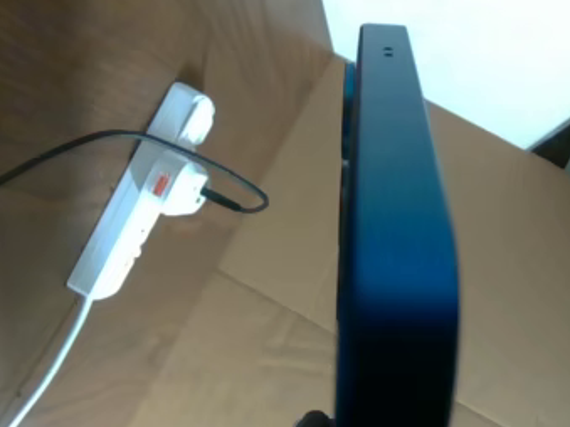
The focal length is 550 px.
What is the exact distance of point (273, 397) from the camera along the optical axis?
0.902m

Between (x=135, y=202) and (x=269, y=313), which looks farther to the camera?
(x=269, y=313)

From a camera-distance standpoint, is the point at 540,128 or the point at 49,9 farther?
the point at 540,128

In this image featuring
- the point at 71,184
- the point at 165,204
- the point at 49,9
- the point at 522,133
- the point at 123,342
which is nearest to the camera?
the point at 49,9

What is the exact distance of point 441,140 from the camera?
2.879 ft

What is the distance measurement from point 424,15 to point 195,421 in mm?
721

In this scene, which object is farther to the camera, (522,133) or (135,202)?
(522,133)

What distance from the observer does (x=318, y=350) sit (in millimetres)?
891

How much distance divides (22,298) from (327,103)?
0.600 m

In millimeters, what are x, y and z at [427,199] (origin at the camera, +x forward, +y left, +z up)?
(61, -16, 2)

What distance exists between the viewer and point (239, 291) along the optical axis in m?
0.929

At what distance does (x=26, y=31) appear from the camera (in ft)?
1.069

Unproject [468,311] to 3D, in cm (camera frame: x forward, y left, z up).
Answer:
(83.5, -29.3, -15.7)

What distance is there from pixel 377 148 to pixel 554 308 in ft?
2.793

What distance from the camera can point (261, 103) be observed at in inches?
28.82

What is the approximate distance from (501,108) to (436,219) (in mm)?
764

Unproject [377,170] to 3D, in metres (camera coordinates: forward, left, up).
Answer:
(0.066, -0.011, 0.005)

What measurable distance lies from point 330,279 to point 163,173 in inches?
18.82

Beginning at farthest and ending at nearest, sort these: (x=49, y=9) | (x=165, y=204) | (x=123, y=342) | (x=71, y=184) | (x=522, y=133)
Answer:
1. (x=522, y=133)
2. (x=123, y=342)
3. (x=165, y=204)
4. (x=71, y=184)
5. (x=49, y=9)

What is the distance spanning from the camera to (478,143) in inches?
33.84

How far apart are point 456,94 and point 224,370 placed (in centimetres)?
57.9

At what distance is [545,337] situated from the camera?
79.9cm

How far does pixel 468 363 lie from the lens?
2.714 feet
